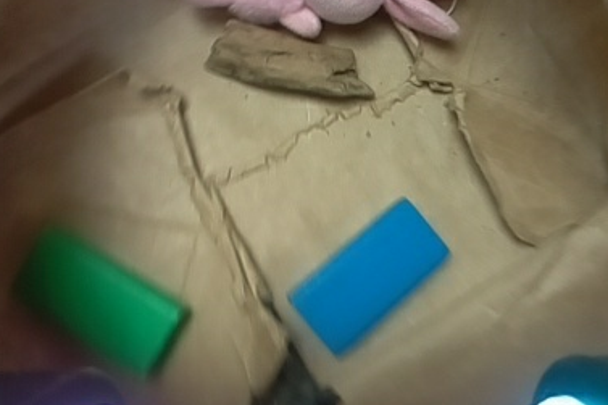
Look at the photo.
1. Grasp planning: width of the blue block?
31mm
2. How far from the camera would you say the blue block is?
211mm
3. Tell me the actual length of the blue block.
62mm
